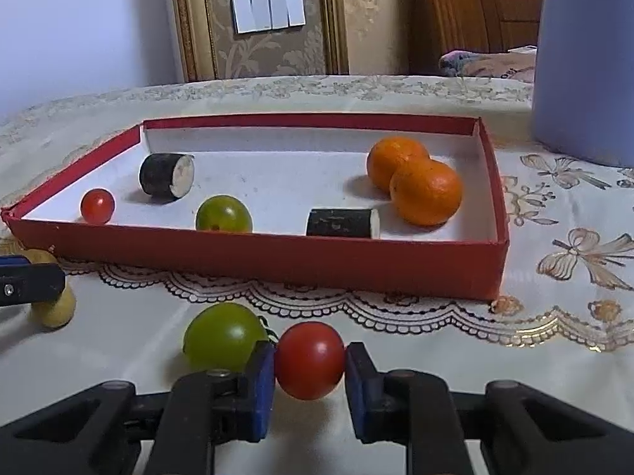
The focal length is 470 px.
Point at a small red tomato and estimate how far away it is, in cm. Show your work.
Pixel: (309, 351)
Endpoints: (309, 322), (309, 400)
Apparent size = 400 − 322 = 78 px
Actual size ≈ 2.4 cm
Distance = focal length × actual size / apparent size = 470 × 2.4 / 78 = 14.5 cm
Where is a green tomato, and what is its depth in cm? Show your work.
Pixel: (221, 211)
Endpoints: (197, 212), (250, 214)
Apparent size = √((250 − 197)² + (214 − 212)²) = 53 px
Actual size ≈ 3.0 cm
Distance = focal length × actual size / apparent size = 470 × 3.0 / 53 = 26.6 cm
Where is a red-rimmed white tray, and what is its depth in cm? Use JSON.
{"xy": [284, 166], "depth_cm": 38.1}
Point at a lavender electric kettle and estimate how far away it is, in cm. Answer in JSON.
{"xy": [612, 88], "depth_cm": 32.4}
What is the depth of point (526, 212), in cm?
28.8
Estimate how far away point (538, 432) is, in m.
0.067
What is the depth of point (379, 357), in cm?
19.7
